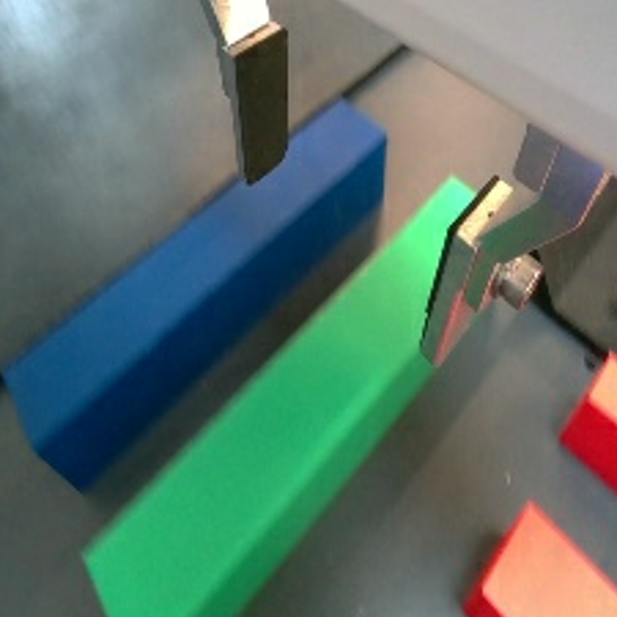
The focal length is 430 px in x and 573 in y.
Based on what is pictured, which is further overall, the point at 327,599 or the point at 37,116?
the point at 37,116

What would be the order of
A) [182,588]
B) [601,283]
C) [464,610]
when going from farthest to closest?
[601,283] → [464,610] → [182,588]

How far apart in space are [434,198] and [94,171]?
182 millimetres

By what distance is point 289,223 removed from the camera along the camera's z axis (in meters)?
0.210

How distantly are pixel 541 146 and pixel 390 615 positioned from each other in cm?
13.4

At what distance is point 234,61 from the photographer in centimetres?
15.3

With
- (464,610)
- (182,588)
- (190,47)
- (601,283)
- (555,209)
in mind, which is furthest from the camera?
(190,47)

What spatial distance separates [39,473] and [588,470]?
0.808 feet

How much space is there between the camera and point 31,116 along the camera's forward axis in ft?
0.737

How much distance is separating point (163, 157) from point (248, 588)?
0.605ft

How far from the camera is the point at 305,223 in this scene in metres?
0.219

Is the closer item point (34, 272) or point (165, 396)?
point (165, 396)

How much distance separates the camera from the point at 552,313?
21.6cm

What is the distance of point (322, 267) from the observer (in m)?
0.243

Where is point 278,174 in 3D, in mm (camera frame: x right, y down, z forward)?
(-16, -52, 226)

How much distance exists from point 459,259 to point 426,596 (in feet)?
0.341

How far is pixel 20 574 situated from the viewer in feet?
0.586

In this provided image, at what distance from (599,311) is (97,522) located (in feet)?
0.810

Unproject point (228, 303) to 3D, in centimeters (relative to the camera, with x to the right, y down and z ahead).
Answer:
(-3.8, -0.2, 20.6)

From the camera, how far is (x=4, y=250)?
22.0cm

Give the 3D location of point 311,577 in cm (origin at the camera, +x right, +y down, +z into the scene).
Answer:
(0.1, 8.1, 17.0)

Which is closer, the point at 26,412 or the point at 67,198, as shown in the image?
the point at 26,412

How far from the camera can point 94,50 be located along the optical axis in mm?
237
